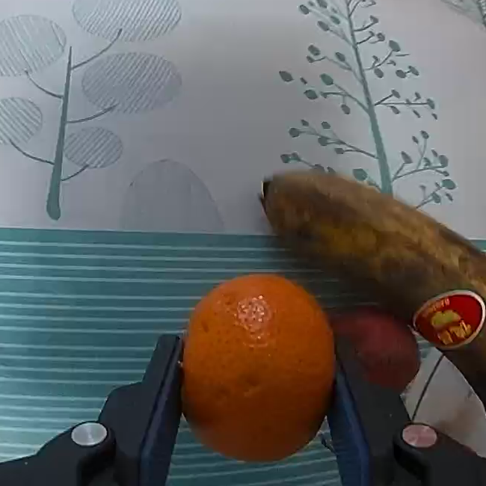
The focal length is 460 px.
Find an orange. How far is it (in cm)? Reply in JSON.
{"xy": [256, 363], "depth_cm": 9.5}
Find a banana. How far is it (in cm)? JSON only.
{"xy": [384, 250], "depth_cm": 13.6}
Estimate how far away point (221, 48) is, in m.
0.175
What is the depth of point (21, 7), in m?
0.155
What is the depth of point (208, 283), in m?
0.155
